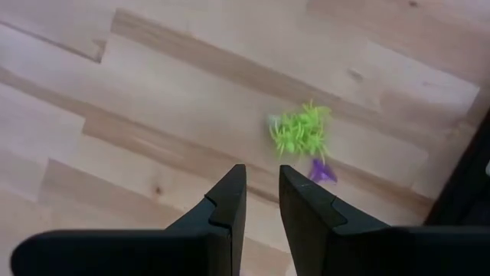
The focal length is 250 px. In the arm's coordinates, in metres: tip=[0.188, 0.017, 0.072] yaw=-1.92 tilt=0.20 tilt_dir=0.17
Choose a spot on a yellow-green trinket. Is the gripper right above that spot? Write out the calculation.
Yellow-green trinket: pixel (301, 132)
Going straight down, the gripper lands at: (269, 141)
Error right in the image ≈ 0.024 m
Error up in the image ≈ 0.008 m
Image right, in the arm's axes = (cos(yaw), sin(yaw)) = (cos(-1.92), sin(-1.92)) = (-0.342, -0.940)
Image up, in the arm's axes = (-sin(yaw), cos(yaw)) = (0.940, -0.342)
Move = error right × image right + error up × image up = 0.024 × (-0.342, -0.940) + 0.008 × (0.940, -0.342) = (-0.001, -0.025) m
Goal = tip + move = (0.188, 0.017) + (-0.001, -0.025) = (0.187, -0.008) m
Distance to move = √((-0.001)² + (-0.025)²) = 0.025 m
Lined up (within 0.02 m)? 0.025 ≥ 0.02, so no
